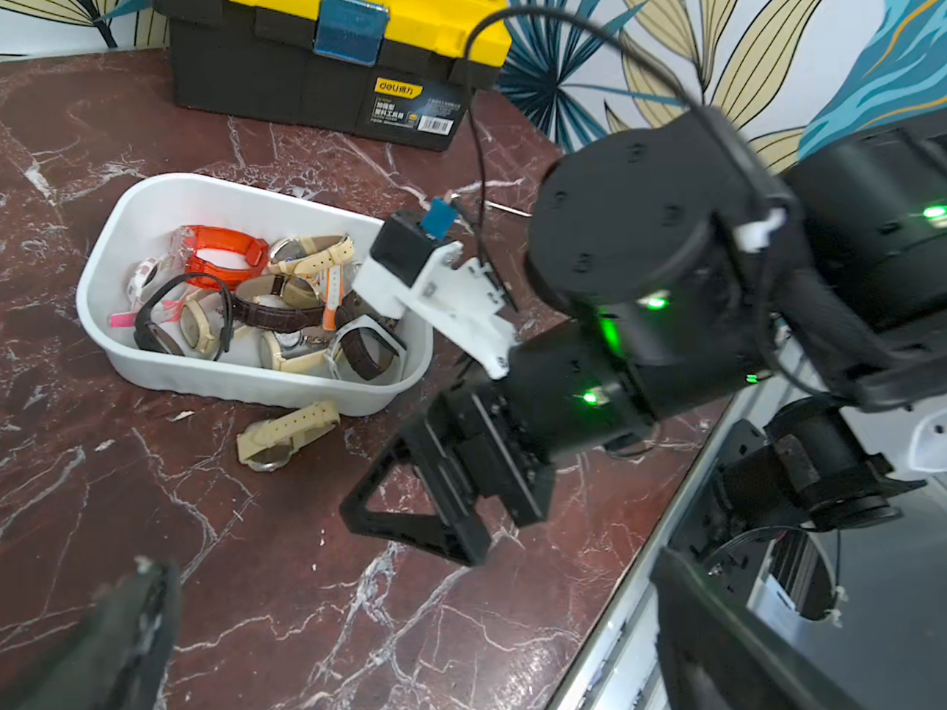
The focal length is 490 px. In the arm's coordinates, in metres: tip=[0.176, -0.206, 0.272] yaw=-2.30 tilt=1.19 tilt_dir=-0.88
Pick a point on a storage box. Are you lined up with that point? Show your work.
Storage box: pixel (168, 201)
Going straight down, the gripper lands at: (253, 681)
Offset right in the image: about -0.132 m
Offset up in the image: about 0.289 m
Image right, in the arm's axes = (cos(yaw), sin(yaw)) = (cos(-2.30), sin(-2.30)) = (-0.666, -0.746)
Image up, in the arm's axes = (-sin(yaw), cos(yaw)) = (0.746, -0.666)
Move = offset right * image right + offset up * image up = -0.132 * (-0.666, -0.746) + 0.289 * (0.746, -0.666) = (0.304, -0.094) m
New position = tip + move = (0.176, -0.206) + (0.304, -0.094) = (0.480, -0.300) m
Distance to move = sqrt(0.304^2 + (-0.094)^2) = 0.318 m
Lined up (within 0.02 m)? 0.318 >= 0.02, so no
